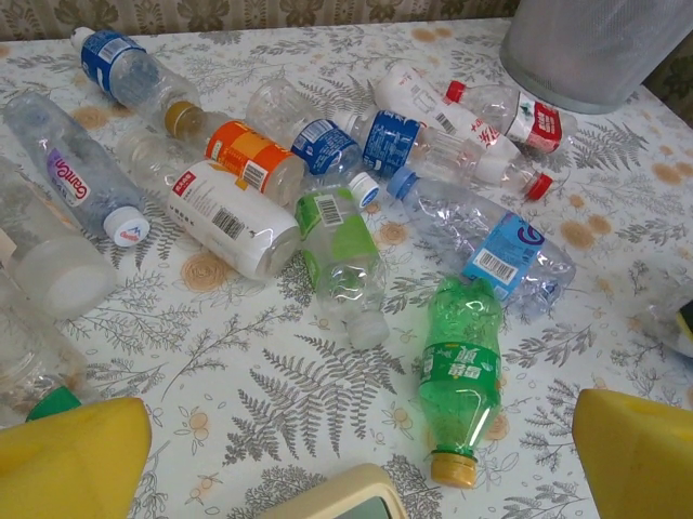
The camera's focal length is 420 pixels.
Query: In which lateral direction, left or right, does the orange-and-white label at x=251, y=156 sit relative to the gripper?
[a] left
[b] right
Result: a
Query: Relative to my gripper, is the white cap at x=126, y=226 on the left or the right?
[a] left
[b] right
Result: a
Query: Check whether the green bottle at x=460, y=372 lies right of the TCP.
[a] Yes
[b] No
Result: a
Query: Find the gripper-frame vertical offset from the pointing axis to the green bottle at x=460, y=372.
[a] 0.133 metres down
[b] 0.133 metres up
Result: a
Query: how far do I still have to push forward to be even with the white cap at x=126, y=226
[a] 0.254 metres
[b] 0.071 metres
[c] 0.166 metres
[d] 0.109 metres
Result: a
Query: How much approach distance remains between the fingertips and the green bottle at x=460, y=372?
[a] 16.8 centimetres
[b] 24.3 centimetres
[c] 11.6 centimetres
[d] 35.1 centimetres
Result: a
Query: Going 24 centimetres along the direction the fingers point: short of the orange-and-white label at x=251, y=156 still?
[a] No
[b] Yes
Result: b
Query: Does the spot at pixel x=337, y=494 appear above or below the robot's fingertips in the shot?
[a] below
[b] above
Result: a
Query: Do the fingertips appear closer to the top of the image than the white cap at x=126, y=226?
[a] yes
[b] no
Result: b
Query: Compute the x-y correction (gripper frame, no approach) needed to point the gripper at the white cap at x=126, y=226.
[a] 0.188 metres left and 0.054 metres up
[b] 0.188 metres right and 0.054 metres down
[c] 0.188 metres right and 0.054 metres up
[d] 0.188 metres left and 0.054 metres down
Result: d
